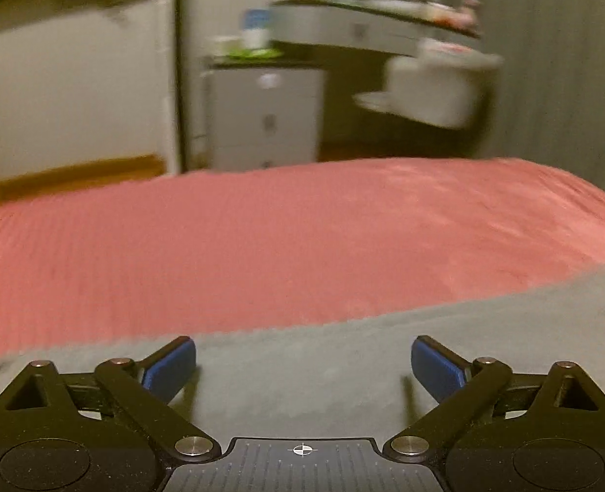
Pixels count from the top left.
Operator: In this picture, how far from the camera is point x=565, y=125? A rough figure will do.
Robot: 106 cm.
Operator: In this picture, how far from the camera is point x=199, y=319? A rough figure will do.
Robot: 22 cm.
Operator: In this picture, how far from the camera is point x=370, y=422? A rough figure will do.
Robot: 15 cm.
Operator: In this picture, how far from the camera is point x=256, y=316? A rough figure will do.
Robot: 22 cm.
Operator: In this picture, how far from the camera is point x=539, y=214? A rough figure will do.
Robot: 38 cm.
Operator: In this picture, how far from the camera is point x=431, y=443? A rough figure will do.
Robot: 6 cm.
